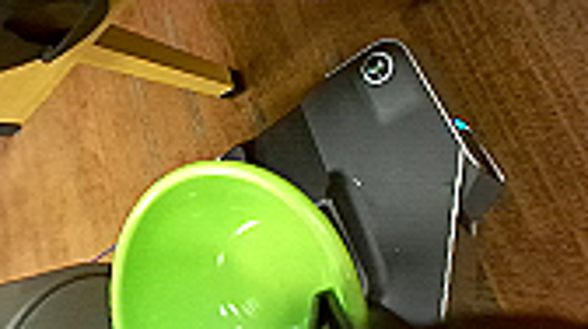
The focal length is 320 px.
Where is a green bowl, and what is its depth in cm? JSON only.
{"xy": [229, 253], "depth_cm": 17.6}
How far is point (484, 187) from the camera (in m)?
0.476
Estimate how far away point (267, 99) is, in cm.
103.6
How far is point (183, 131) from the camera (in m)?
1.289
